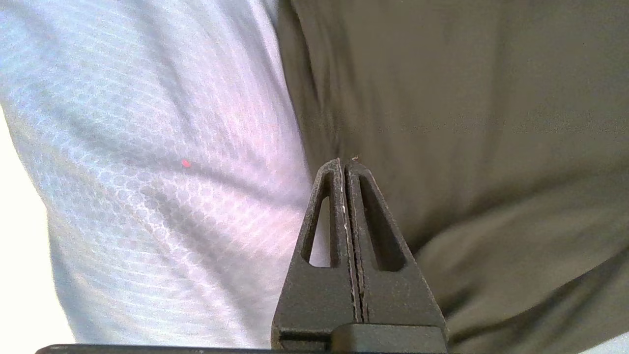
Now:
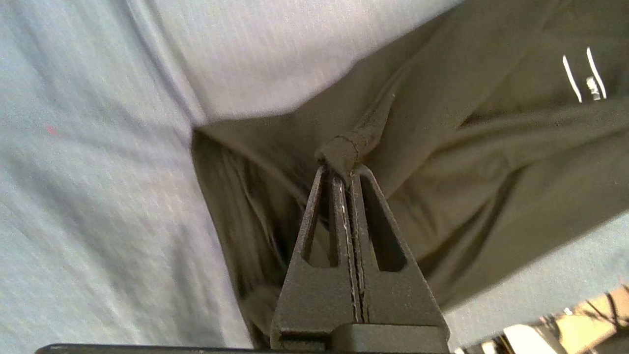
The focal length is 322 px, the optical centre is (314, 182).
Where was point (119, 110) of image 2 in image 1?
[245, 146]
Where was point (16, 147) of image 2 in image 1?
[162, 183]
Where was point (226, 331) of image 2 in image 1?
out of view
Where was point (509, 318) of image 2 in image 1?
out of view
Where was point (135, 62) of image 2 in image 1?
[262, 99]
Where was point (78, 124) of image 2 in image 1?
[208, 158]
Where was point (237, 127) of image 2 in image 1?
hidden
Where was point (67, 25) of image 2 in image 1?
[203, 60]
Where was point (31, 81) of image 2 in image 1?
[170, 114]
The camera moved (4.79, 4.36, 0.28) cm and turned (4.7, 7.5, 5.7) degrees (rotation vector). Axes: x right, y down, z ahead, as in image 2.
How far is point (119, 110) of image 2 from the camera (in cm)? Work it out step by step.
Same point in image 1: (245, 146)
Lens distortion: small
Without the rotation = (245, 146) rotated by (-4.7, -7.5, -5.7) degrees = (198, 181)
Shift in x = 198 - 119 = 79 px
Pixels from centre = 198 - 314 = -116 px
Depth = (focal length × move right - pixels from centre × move ahead) / shift = (322 × 4.79 - (-116) × 0.28) / 79 = (1542.38 - (-32.48)) / 79 = 1574.86 / 79 = 19.9 cm
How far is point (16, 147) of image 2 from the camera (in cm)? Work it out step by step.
Same point in image 1: (162, 183)
Lens distortion: small
Without the rotation = (162, 183) rotated by (-4.7, -7.5, -5.7) degrees = (108, 229)
Shift in x = 108 - 16 = 92 px
Pixels from centre = 108 - 314 = -206 px
Depth = (focal length × move right - pixels from centre × move ahead) / shift = (322 × 4.79 - (-206) × 0.28) / 92 = (1542.38 - (-57.68)) / 92 = 1600.06 / 92 = 17.4 cm
